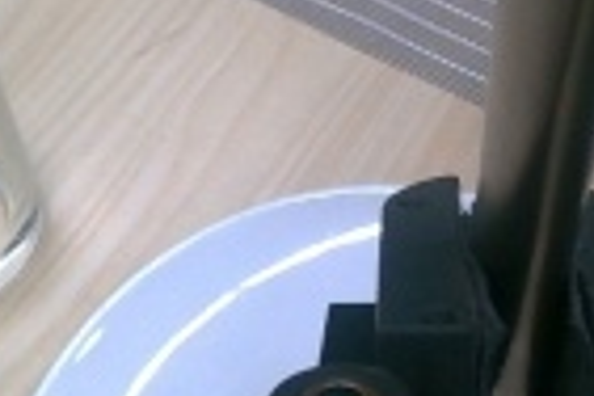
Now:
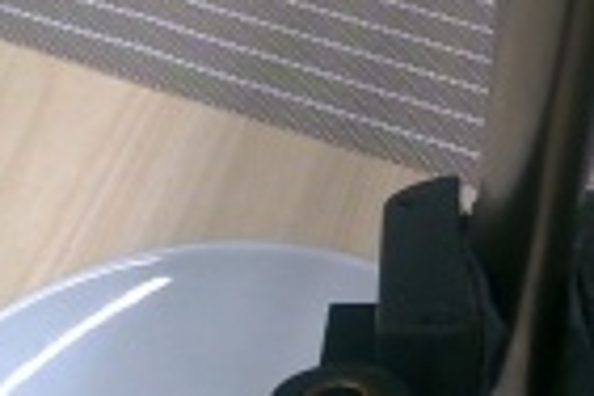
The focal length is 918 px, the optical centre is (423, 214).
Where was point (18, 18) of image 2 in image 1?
out of view
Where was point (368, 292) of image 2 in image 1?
hidden
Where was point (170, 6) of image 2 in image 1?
out of view
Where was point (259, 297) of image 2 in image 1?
hidden
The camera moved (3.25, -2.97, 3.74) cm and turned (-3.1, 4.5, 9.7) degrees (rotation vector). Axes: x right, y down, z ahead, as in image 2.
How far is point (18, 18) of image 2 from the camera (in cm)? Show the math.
Match in image 1: out of view, so can't triangulate
Depth by eye ≈ 31.0 cm
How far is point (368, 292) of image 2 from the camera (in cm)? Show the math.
Match in image 1: hidden, so can't triangulate
Depth by eye ≈ 24.6 cm
